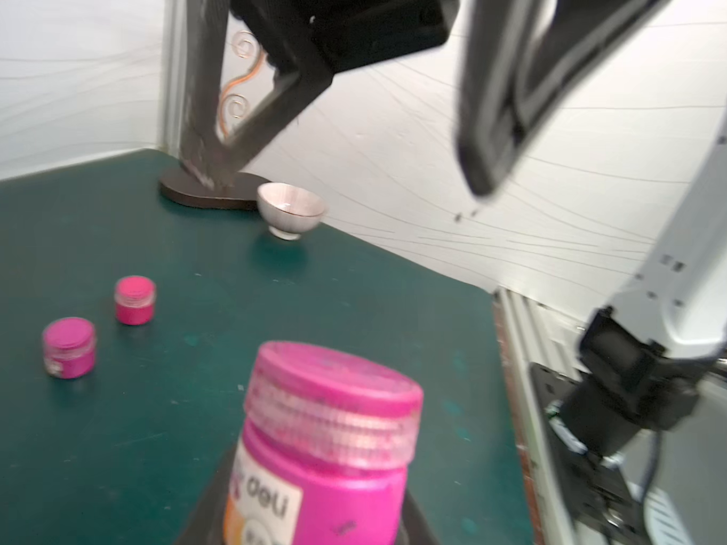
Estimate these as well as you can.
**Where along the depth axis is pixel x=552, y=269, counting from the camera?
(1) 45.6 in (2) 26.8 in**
2

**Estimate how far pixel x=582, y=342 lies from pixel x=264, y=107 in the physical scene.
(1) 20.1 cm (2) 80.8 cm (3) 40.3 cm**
3

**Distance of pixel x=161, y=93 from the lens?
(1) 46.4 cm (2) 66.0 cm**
2

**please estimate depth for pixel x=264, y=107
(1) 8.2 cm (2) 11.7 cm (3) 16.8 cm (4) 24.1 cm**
2

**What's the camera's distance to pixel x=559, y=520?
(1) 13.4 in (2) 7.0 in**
1

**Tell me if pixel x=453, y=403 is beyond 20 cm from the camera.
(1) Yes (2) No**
1

